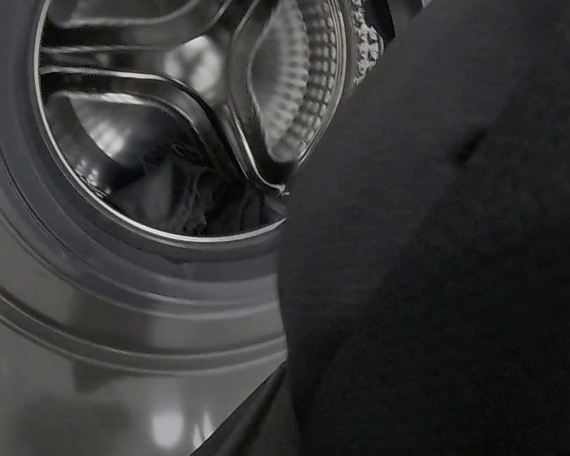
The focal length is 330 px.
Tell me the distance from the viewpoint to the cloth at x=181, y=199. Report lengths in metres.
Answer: 0.373 metres
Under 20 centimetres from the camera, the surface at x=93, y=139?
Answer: Nope
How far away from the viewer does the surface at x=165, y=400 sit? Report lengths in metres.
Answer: 0.279 metres
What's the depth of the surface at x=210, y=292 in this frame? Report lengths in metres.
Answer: 0.249 metres
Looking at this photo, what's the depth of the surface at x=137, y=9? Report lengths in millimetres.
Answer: 361 millimetres
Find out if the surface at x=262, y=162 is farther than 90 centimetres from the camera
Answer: Nope
